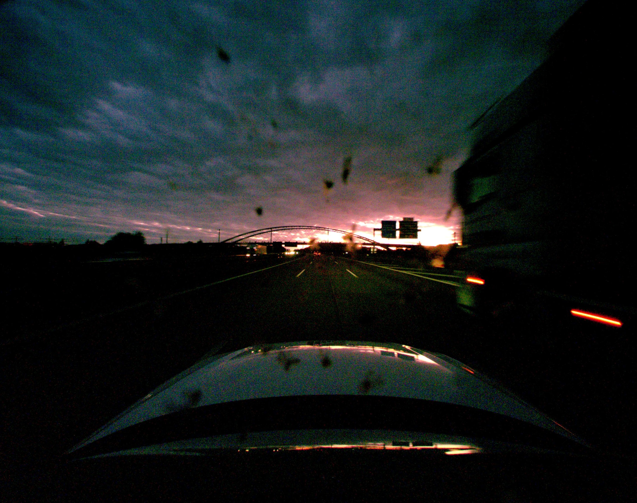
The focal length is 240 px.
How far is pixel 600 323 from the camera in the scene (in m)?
2.33

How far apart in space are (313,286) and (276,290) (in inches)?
70.2

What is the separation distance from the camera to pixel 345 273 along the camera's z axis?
16726mm

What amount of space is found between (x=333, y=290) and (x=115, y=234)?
223ft

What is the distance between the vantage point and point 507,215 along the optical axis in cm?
352

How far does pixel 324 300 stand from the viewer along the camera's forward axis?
750cm

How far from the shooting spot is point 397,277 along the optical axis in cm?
1370

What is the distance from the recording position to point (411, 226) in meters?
63.2

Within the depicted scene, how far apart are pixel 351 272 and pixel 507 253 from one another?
46.1ft

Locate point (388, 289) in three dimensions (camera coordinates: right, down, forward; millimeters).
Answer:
(2572, 1538, 9409)

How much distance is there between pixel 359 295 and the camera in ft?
26.6

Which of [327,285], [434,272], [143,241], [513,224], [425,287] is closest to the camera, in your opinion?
[513,224]

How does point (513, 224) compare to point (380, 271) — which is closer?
point (513, 224)

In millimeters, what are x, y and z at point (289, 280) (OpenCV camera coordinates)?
(-1844, 1654, 13089)

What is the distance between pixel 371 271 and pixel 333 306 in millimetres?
11906

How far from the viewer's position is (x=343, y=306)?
6.57 meters

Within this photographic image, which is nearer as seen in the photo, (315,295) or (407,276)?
(315,295)

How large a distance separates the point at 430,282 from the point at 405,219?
55.5 meters

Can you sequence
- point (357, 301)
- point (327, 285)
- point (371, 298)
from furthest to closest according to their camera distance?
point (327, 285) → point (371, 298) → point (357, 301)

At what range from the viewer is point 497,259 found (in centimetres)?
365

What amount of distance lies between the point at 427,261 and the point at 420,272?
6.29 m

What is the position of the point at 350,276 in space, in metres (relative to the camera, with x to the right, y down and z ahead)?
(1.69, 1.61, 14.91)

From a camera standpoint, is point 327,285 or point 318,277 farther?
point 318,277
